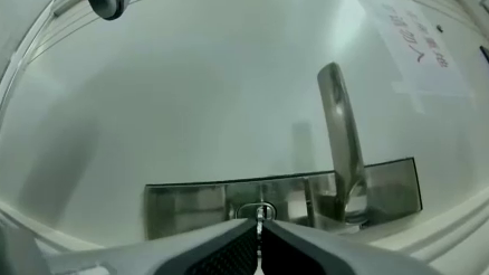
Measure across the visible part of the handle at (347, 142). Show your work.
Actual size ~ 2.2 cm
Edges: (330, 145), (359, 141)
Apparent size = sqrt((359 - 330)**2 + (145 - 141)**2) = 29 px
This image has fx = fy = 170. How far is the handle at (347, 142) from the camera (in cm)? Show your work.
Distance from the camera = focal length * actual size / apparent size = 170 * 2.2 / 29 = 12.9 cm
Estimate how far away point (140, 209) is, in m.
0.159
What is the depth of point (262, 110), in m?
0.199
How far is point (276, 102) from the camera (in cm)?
20.2
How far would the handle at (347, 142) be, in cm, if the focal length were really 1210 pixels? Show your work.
Distance from the camera = focal length * actual size / apparent size = 1210 * 2.2 / 29 = 91.8 cm
